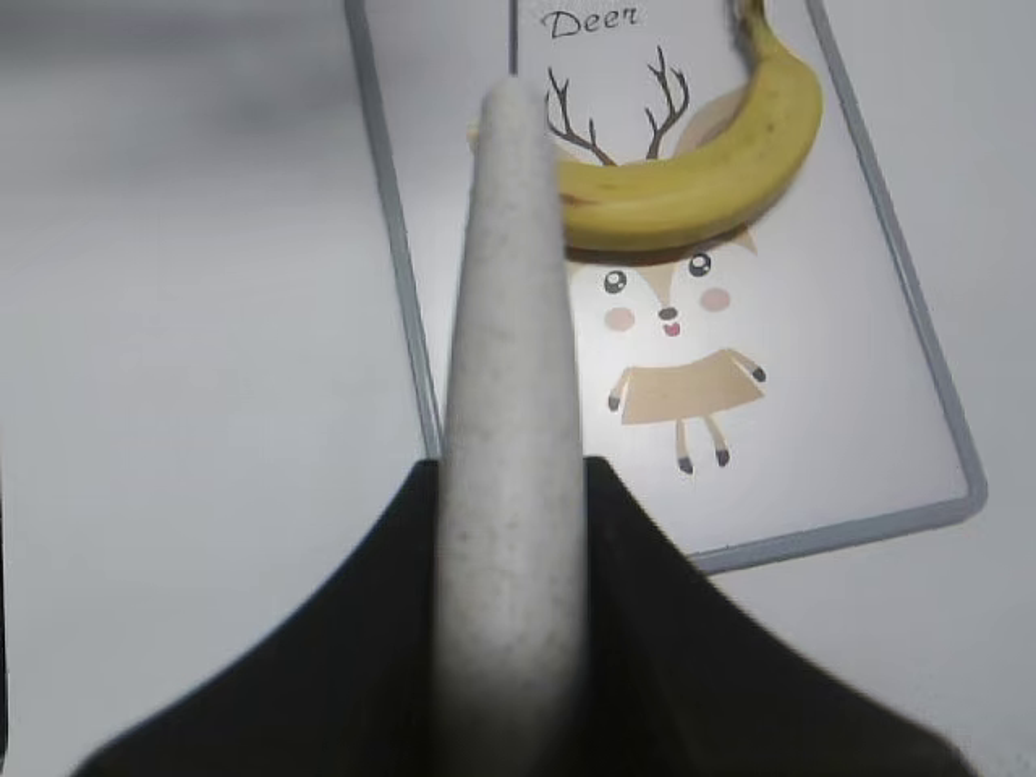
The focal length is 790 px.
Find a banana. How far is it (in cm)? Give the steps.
Position in the image: (659, 203)
Endpoints: (593, 248), (800, 60)
Size in pixels = √((800 - 593)² + (248 - 60)²) = 280 px
Actual size ≈ 12.5 cm
Depth = focal length × actual size / size in pixels = 790 × 12.5 / 280 = 35.3 cm
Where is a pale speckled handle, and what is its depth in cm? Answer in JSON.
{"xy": [512, 509], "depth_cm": 9.1}
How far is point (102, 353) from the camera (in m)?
0.352
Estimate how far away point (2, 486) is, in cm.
34.0
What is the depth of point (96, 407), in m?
0.347
